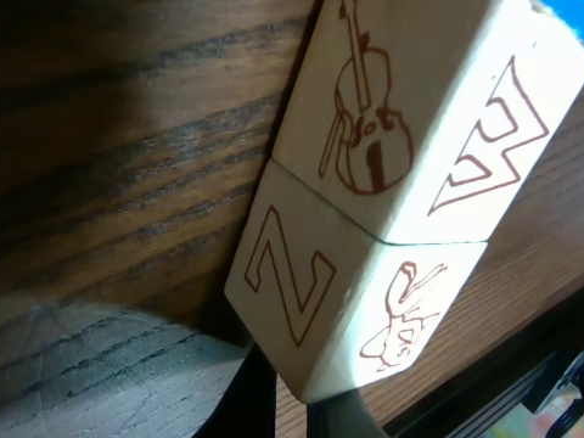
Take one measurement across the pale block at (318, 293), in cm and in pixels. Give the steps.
True size ≈ 3.9 cm
Edges: (234, 260), (429, 336)
Size in pixels = √((429 - 234)² + (336 - 260)²) = 209 px
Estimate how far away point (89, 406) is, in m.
0.08
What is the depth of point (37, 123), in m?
0.05
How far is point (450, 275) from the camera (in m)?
0.07
